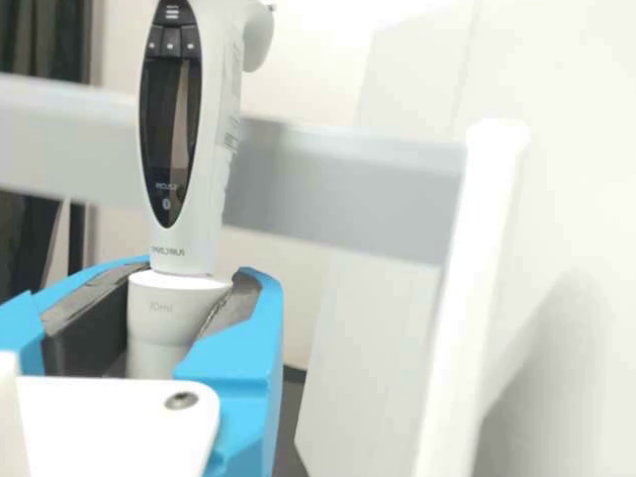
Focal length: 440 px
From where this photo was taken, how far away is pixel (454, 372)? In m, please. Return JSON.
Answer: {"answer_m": 0.165}
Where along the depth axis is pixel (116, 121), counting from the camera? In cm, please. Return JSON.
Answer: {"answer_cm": 19.4}
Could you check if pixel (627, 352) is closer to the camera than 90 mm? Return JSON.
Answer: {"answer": false}
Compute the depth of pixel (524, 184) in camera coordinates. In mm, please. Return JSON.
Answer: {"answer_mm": 236}
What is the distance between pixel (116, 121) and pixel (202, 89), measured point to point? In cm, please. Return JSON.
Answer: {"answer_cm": 10.3}
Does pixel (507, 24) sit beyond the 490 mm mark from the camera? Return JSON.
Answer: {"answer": false}
